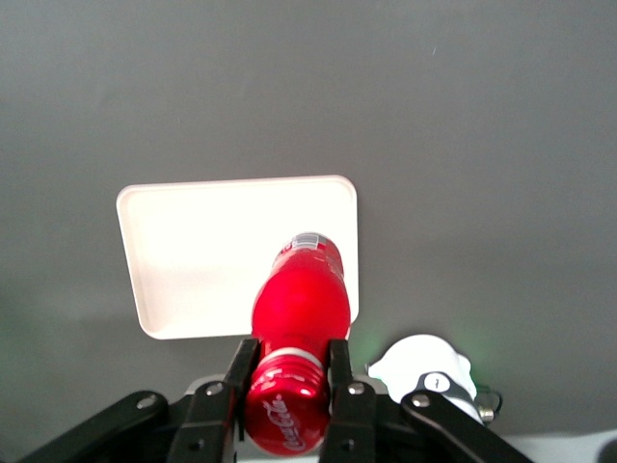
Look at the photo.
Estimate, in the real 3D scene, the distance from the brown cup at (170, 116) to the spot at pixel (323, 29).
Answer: No brown cup in this image
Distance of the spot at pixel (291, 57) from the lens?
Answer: Around 53.6 cm
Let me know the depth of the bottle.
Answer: Around 16.8 cm
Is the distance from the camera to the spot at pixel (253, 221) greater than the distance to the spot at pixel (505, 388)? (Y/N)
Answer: N
